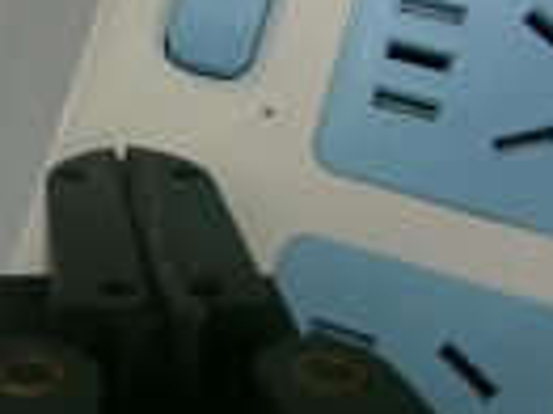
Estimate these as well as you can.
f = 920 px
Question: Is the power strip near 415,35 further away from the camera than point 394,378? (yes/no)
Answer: Yes

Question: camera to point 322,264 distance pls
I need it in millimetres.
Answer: About 114 millimetres

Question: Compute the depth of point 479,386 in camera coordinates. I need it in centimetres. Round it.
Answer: About 11 centimetres

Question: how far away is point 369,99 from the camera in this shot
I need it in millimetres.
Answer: About 118 millimetres

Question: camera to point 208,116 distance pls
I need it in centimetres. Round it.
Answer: About 12 centimetres

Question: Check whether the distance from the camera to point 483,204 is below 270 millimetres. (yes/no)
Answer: Yes

